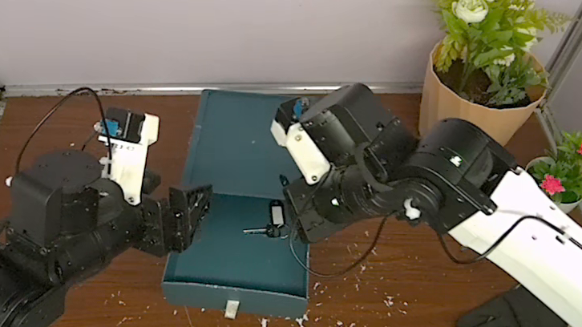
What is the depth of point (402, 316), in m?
0.919
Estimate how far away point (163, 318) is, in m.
0.919
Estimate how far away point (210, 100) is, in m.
0.917
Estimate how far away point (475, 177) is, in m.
0.445
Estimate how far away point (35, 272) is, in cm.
48.5
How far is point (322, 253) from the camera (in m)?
0.987
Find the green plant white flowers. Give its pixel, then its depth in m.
(492, 18), 0.915 m
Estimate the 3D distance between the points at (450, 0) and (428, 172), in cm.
60.3
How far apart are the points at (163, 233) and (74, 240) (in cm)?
10.5
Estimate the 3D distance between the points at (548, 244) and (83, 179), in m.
0.362
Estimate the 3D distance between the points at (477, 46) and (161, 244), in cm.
68.7
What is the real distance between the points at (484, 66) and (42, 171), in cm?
82.1
